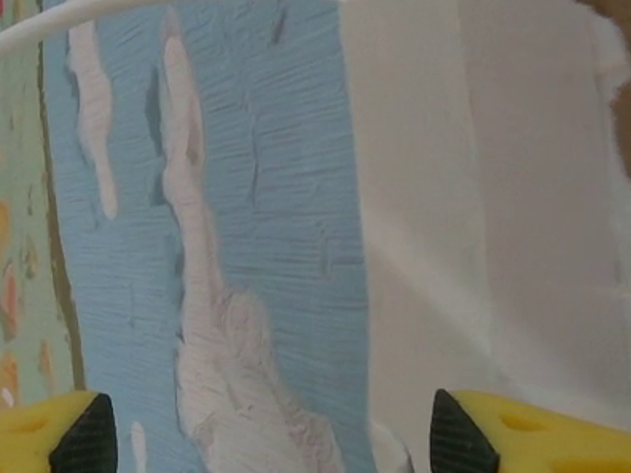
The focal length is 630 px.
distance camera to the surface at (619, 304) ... 193 millimeters
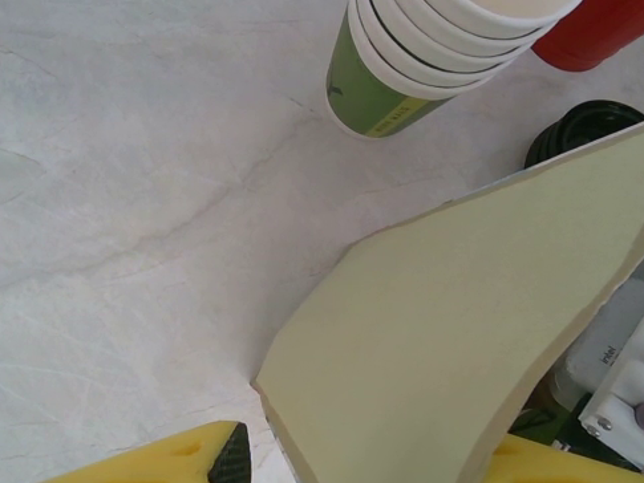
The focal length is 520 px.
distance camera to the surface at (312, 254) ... 337 millimeters
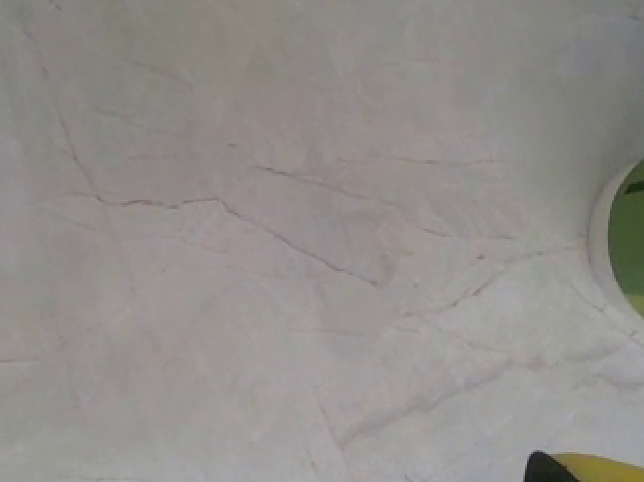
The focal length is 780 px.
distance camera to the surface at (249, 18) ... 243 millimeters
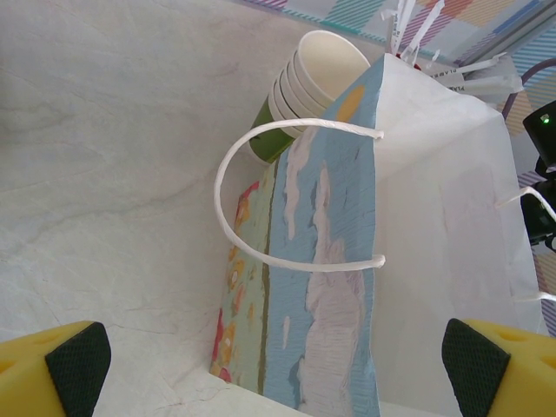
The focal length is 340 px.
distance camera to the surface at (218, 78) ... 482 millimeters
